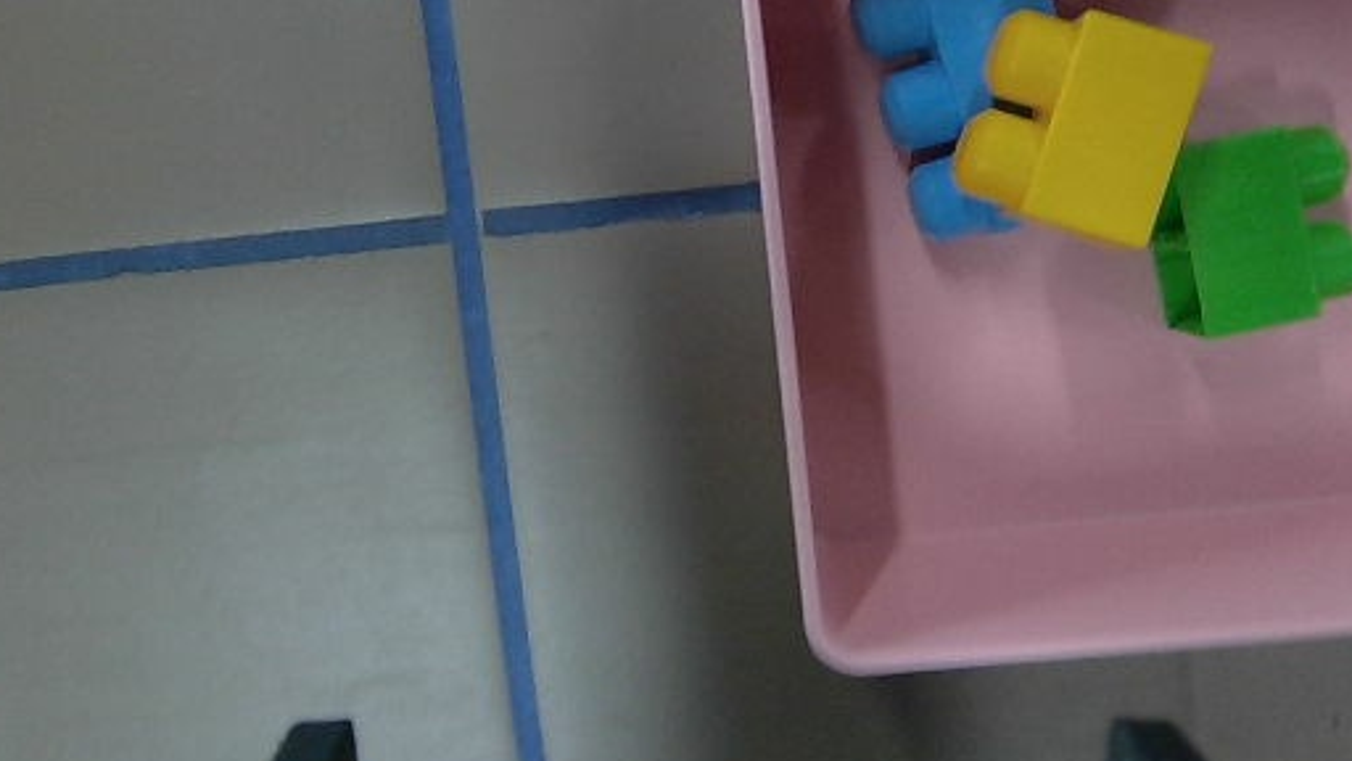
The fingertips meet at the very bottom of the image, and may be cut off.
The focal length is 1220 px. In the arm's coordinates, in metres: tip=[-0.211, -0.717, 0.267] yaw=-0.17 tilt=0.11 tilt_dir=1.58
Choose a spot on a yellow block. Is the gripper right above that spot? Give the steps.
Yellow block: pixel (1110, 83)
Where the gripper would land: (703, 454)
Gap right in the image ≈ 0.118 m
Gap up in the image ≈ 0.115 m
Image right, in the arm's axes = (cos(yaw), sin(yaw)) = (cos(-0.17), sin(-0.17)) = (0.986, -0.169)
Image up, in the arm's axes = (-sin(yaw), cos(yaw)) = (0.169, 0.986)
Move = gap right × image right + gap up × image up = 0.118 × (0.986, -0.169) + 0.115 × (0.169, 0.986) = (0.136, 0.093) m
Target = tip + move = (-0.211, -0.717) + (0.136, 0.093) = (-0.075, -0.624) m
Length of the move = √(0.136² + 0.093²) = 0.165 m
Lined up (within 0.02 m)? 0.165 ≥ 0.02, so no
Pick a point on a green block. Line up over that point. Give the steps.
Green block: pixel (1247, 265)
Where the gripper would land: (703, 454)
Gap right in the image ≈ 0.171 m
Gap up in the image ≈ 0.062 m
Image right, in the arm's axes = (cos(yaw), sin(yaw)) = (cos(-0.17), sin(-0.17)) = (0.986, -0.169)
Image up, in the arm's axes = (-sin(yaw), cos(yaw)) = (0.169, 0.986)
Move = gap right × image right + gap up × image up = 0.171 × (0.986, -0.169) + 0.062 × (0.169, 0.986) = (0.179, 0.032) m
Target = tip + move = (-0.211, -0.717) + (0.179, 0.032) = (-0.032, -0.685) m
Length of the move = √(0.179² + 0.032²) = 0.182 m
Lined up before the move (within 0.02 m)? 0.182 ≥ 0.02, so no
